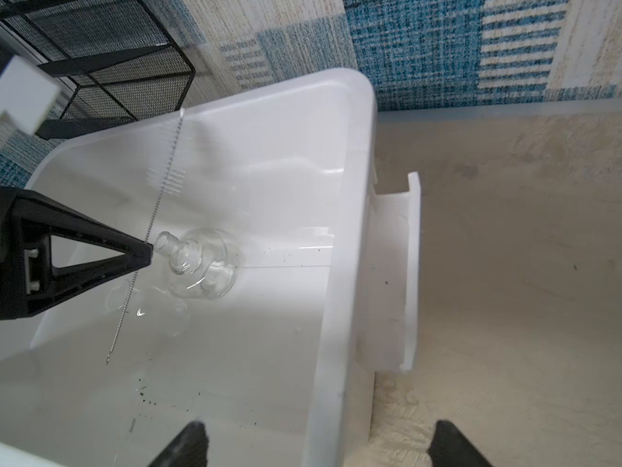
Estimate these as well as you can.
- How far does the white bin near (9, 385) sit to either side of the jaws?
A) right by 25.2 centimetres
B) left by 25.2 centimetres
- B) left by 25.2 centimetres
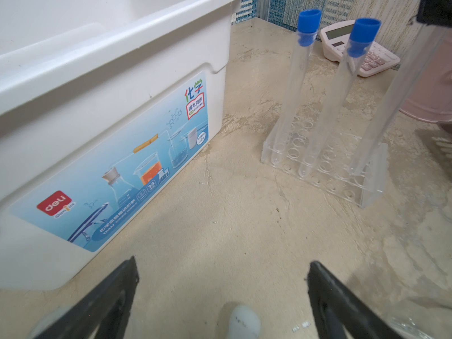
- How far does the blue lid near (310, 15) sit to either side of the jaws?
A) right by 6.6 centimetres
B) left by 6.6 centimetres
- A) right by 6.6 centimetres
